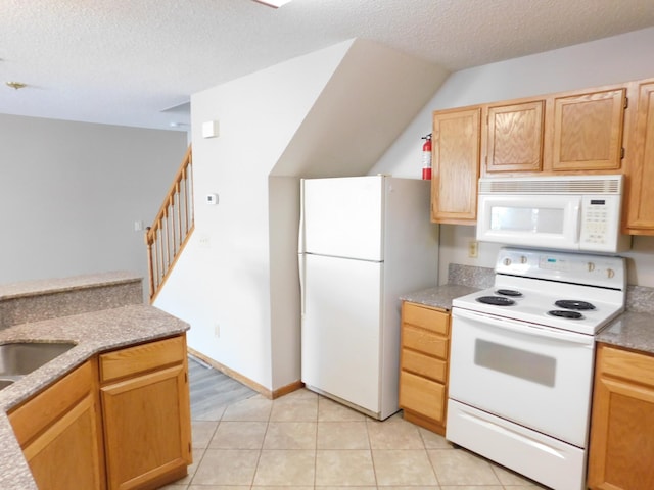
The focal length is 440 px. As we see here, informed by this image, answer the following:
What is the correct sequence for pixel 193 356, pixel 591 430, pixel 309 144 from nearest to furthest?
pixel 591 430 < pixel 309 144 < pixel 193 356

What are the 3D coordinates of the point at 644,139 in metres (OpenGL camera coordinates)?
(1.50, 0.50, -2.07)

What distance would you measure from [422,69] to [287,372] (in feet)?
7.73

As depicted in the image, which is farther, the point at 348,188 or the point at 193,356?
the point at 193,356

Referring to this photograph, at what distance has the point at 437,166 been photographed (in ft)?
9.29

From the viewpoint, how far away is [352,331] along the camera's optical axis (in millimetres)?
2963

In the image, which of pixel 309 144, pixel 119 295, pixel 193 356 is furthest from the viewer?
pixel 193 356

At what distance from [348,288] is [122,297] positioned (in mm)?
1390

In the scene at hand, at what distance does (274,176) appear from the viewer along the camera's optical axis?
3.10 metres

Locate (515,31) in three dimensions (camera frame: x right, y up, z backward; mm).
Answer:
(989, 1123, -2297)

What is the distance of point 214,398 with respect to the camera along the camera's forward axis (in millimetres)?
3258

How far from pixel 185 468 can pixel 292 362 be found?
119cm

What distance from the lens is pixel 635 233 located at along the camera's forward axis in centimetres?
215

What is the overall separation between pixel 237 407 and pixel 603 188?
2.64 metres

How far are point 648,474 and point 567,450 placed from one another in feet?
1.04

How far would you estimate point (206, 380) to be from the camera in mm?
3586

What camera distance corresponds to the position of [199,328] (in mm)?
3994

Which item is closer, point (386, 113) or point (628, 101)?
point (628, 101)

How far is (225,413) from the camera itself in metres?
3.03

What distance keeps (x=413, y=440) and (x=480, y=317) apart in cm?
92

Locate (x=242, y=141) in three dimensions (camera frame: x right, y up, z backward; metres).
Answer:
(-0.63, 0.77, -3.27)

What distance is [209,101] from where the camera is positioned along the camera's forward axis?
3.55 meters

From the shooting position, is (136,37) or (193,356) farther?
(193,356)
